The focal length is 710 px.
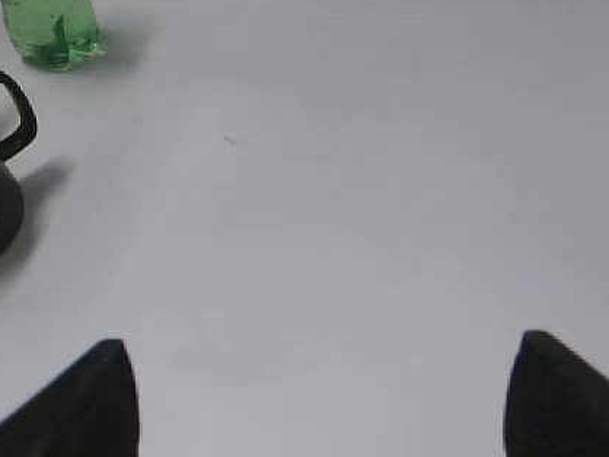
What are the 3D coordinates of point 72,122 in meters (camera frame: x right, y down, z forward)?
(-0.155, -0.071, 0.490)

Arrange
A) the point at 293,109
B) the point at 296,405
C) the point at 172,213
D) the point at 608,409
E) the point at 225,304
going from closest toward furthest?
the point at 608,409 < the point at 296,405 < the point at 225,304 < the point at 172,213 < the point at 293,109

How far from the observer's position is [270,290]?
1.292 ft

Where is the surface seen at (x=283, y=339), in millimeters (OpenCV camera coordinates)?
(-11, 58, 373)

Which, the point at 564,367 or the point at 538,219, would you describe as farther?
the point at 538,219

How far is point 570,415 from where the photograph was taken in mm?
94

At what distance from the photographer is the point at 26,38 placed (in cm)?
51.0

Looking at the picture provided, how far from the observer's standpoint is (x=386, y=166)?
449 mm

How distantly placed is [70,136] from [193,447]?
0.241 m

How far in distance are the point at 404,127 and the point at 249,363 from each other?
0.195 m

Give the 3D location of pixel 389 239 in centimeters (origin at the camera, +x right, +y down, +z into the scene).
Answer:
(4.9, 0.6, 41.2)

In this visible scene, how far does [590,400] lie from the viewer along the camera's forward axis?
93 mm

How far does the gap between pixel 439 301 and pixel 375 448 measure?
9.0cm

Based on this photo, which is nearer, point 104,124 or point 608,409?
point 608,409

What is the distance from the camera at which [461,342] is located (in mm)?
366

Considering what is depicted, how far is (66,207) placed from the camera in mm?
442

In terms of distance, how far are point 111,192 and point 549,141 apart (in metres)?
0.278

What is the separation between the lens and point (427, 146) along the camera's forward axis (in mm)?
459

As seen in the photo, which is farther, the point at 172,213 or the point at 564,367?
the point at 172,213

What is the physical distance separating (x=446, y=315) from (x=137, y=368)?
0.535ft

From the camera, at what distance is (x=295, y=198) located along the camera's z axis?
43.6 cm

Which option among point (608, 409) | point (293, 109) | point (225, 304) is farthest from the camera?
point (293, 109)

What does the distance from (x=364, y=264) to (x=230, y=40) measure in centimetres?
23.1
